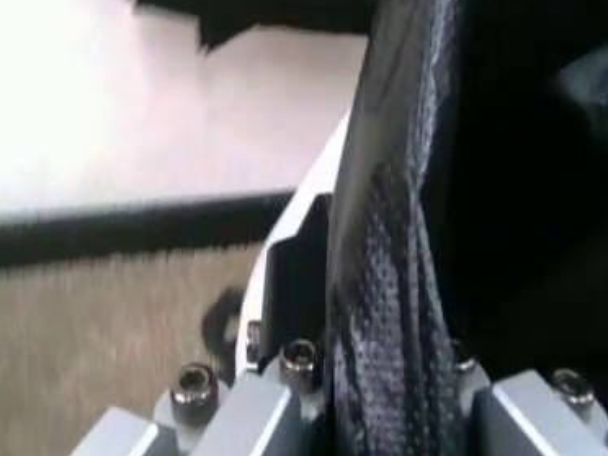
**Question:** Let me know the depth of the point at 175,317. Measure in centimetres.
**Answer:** It's 51.6 cm away.

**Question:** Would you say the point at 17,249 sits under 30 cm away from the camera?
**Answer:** no

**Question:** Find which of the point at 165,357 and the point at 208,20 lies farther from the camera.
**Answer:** The point at 165,357 lies farther out.

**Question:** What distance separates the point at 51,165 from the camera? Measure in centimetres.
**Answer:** It's 46.1 cm away.

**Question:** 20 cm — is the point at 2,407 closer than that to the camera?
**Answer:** no

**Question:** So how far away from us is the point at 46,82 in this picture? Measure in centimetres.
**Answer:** Around 41.7 cm.

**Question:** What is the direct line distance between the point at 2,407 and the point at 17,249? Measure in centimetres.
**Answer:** Just about 11.6 cm.

